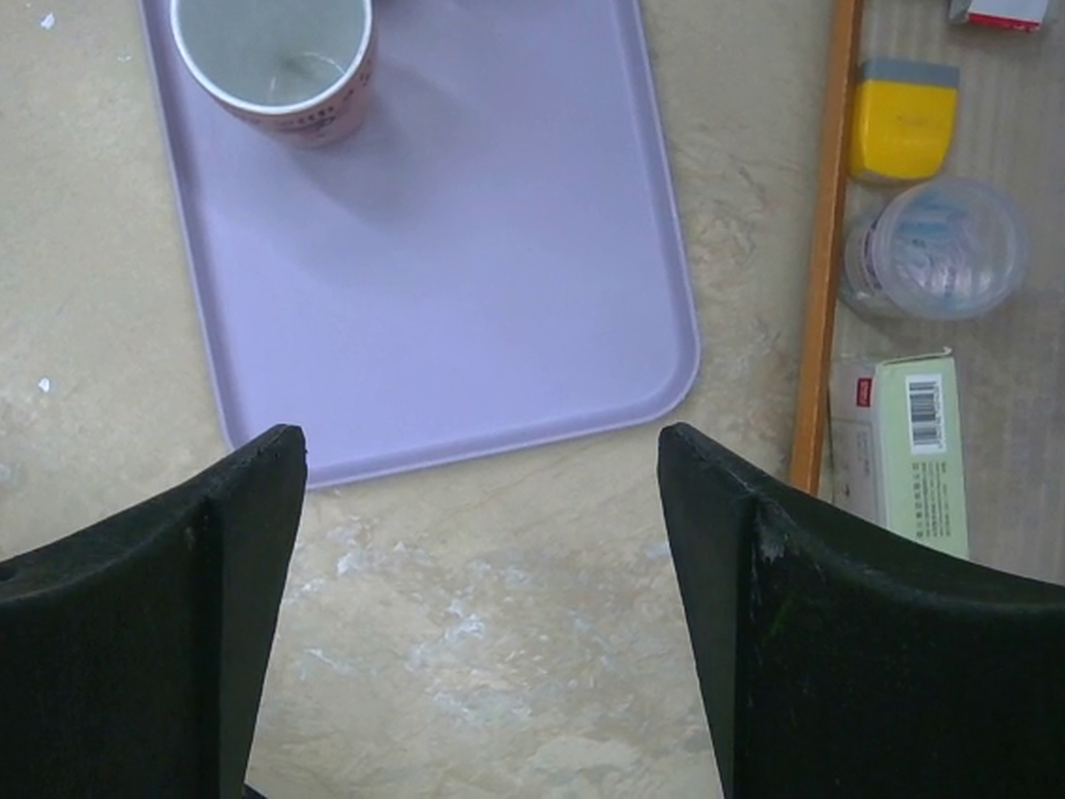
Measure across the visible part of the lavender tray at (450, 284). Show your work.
True span ≈ 22.2 cm
Opposite edges: (181, 200), (656, 110)
Apparent span = sqrt((656 - 181)^2 + (200 - 110)^2) = 483 px
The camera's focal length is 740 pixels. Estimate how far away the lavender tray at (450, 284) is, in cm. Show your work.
Distance = focal length * true span / apparent span = 740 * 22.2 / 483 = 34.0 cm
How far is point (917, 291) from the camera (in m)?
0.31
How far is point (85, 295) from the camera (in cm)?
33.5
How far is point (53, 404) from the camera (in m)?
0.34
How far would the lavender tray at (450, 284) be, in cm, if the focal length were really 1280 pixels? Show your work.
Distance = focal length * true span / apparent span = 1280 * 22.2 / 483 = 58.8 cm
